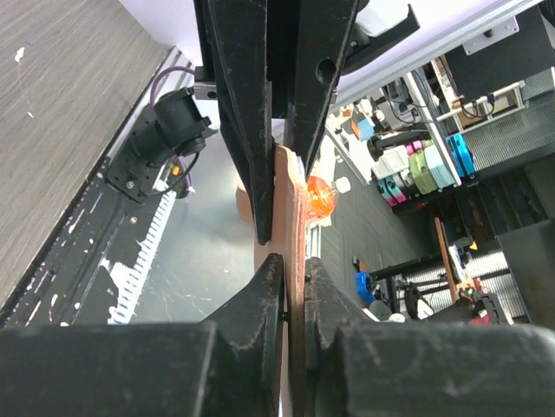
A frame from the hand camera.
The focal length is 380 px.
Is pixel (271, 293) more in the foreground than pixel (506, 221)? Write 1 for yes and 0 for no.
1
Need depth of pixel (16, 45) from the camera.
0.511 metres
How much more distant from the viewpoint is pixel (472, 256) than pixel (164, 219)?
2.913 metres
Can you tell me whether pixel (164, 76) or pixel (475, 162) is closer to the camera?
pixel (164, 76)
How far is it from pixel (16, 45) over to pixel (506, 221)?
5.123 metres
